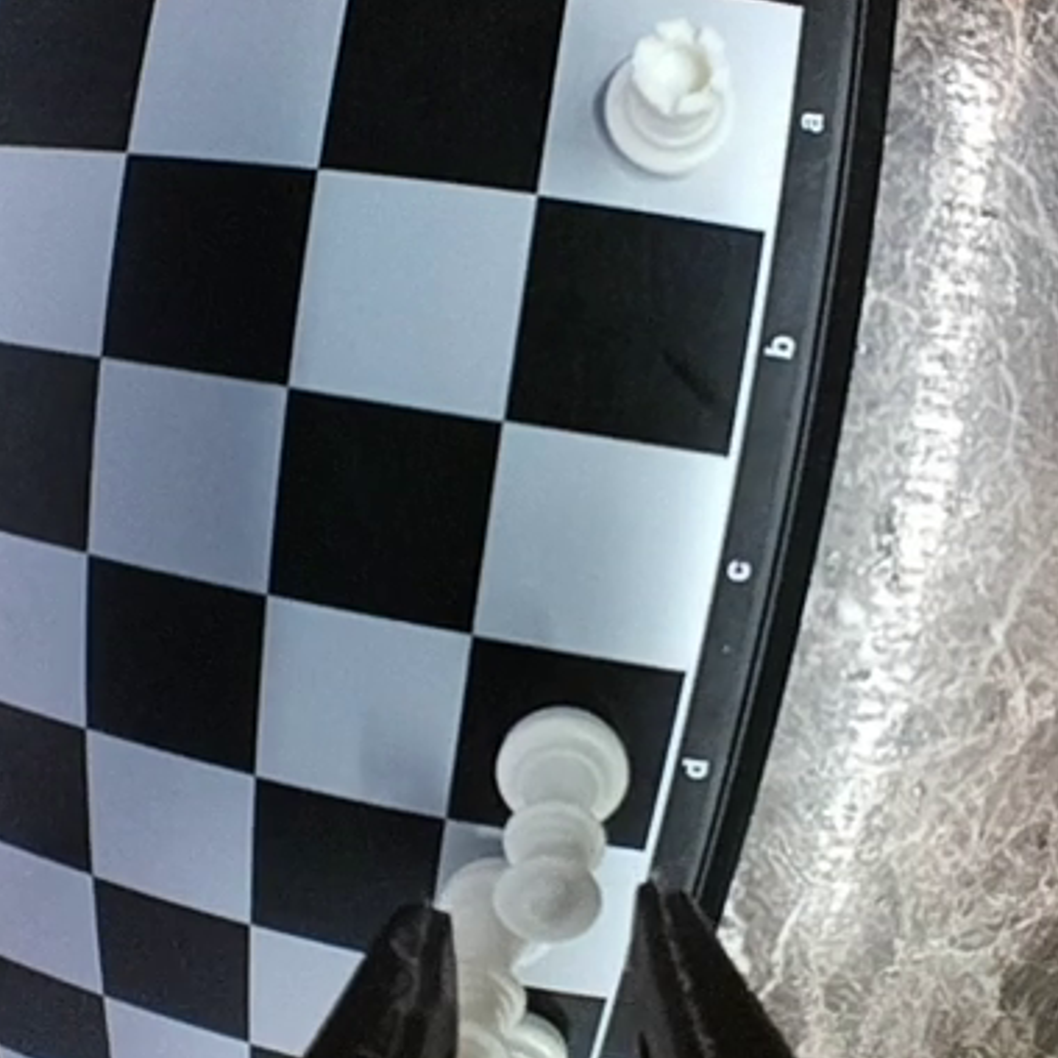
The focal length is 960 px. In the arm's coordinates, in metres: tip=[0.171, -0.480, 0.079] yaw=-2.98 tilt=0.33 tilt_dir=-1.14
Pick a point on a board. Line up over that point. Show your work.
Board: at (201, 396)
Spot straight below the gripper: (551, 891)
Error right in the picture ≈ -0.054 m
Error up in the picture ≈ 0.055 m
Picture right, in the arm's axes = (cos(yaw), sin(yaw)) = (cos(-2.98), sin(-2.98)) = (-0.987, -0.161)
Picture up, in the arm's axes = (-sin(yaw), cos(yaw)) = (0.161, -0.987)
Move = error right × picture right + error up × picture up = -0.054 × (-0.987, -0.161) + 0.055 × (0.161, -0.987) = (0.062, -0.046) m
Goal = tip + move = (0.171, -0.480) + (0.062, -0.046) = (0.233, -0.526) m
Distance to move = √(0.062² + (-0.046)²) = 0.077 m
Lined up to begin with (within 0.02 m)? 0.077 ≥ 0.02, so no
